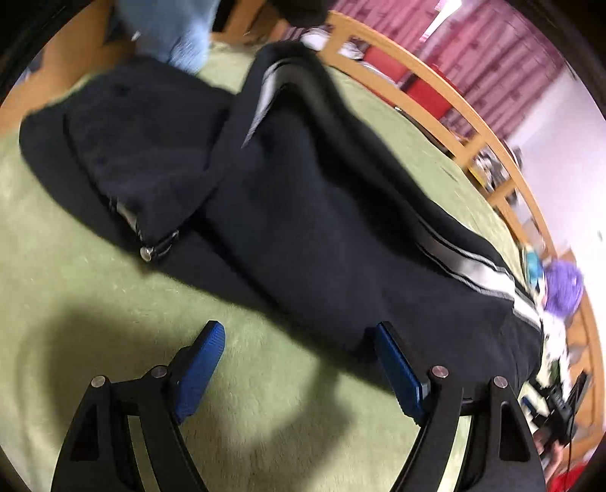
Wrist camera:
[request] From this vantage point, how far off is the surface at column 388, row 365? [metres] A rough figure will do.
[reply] ~0.09 m
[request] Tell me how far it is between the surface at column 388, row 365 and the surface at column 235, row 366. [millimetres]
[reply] ~77 mm
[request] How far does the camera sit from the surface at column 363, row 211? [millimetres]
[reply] ~185 mm
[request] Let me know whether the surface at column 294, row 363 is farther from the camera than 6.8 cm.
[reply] Yes
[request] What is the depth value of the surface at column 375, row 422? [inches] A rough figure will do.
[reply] ~5 in
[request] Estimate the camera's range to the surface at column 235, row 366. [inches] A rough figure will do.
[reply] ~4 in
